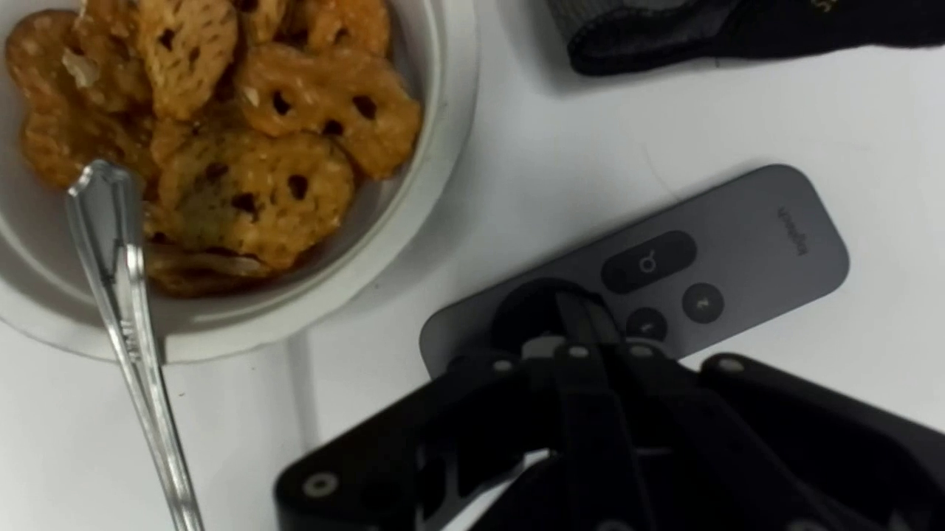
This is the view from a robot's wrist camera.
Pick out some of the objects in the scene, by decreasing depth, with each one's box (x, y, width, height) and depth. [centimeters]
pretzel crisp: [151, 100, 96, 67]; 17.8 cm
gray remote control: [420, 166, 429, 211]; 17.8 cm
pretzel crisp: [62, 0, 89, 113]; 16.8 cm
pretzel crisp: [159, 129, 195, 142]; 16.4 cm
pretzel crisp: [137, 0, 101, 121]; 16.0 cm
pretzel crisp: [236, 44, 186, 136]; 16.0 cm
pretzel crisp: [145, 244, 130, 55]; 15.7 cm
pretzel crisp: [5, 10, 74, 100]; 15.6 cm
pretzel crisp: [21, 106, 136, 83]; 15.3 cm
white bowl: [0, 0, 478, 363]; 13.9 cm

